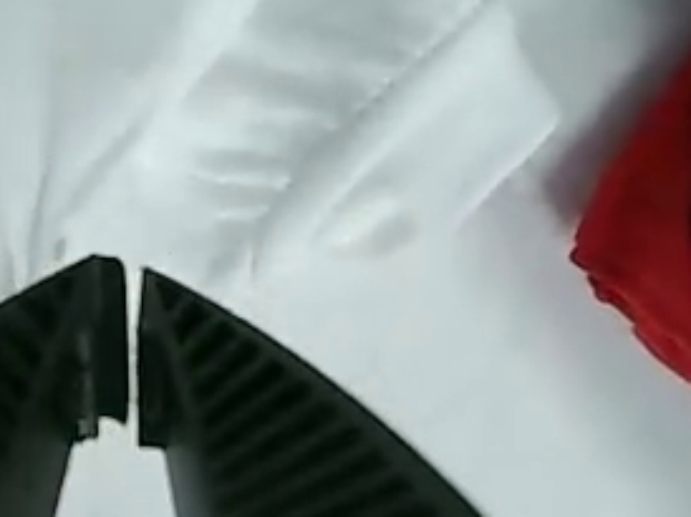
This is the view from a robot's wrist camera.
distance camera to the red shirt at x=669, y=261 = 22.1 centimetres
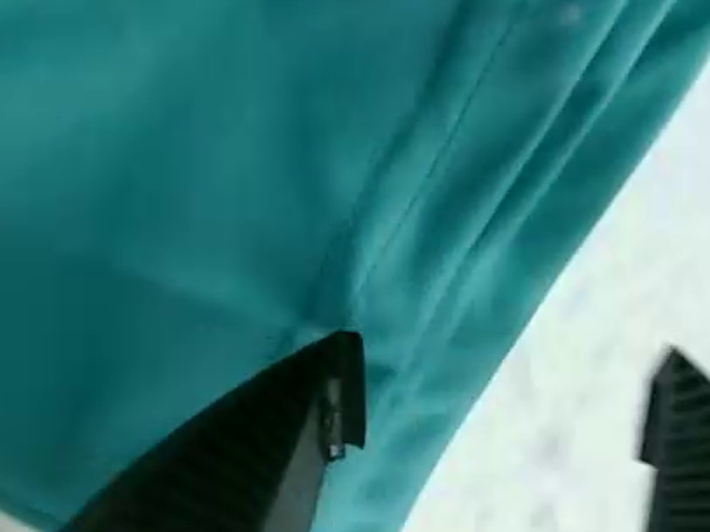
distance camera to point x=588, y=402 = 17.2 centimetres
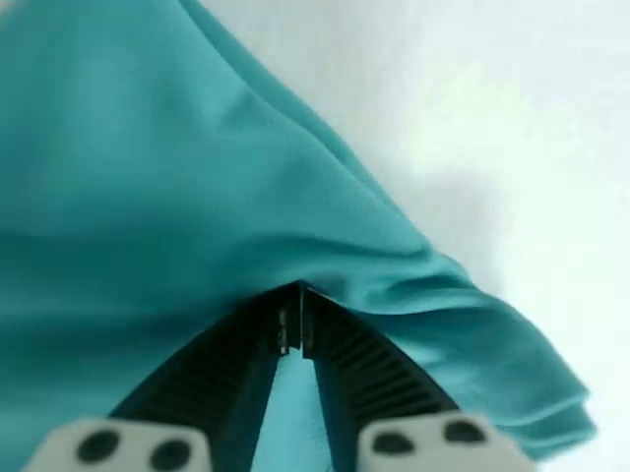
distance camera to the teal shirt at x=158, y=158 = 12.7 centimetres
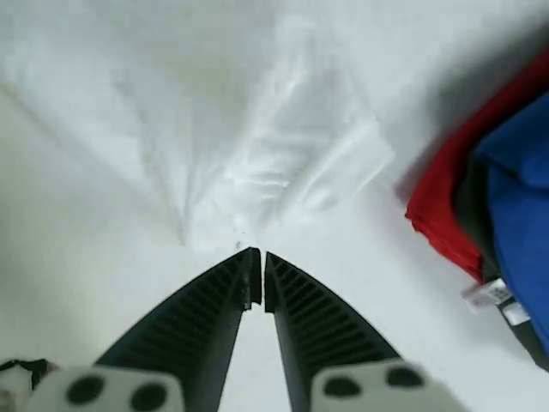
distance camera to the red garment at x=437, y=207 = 18.4 centimetres
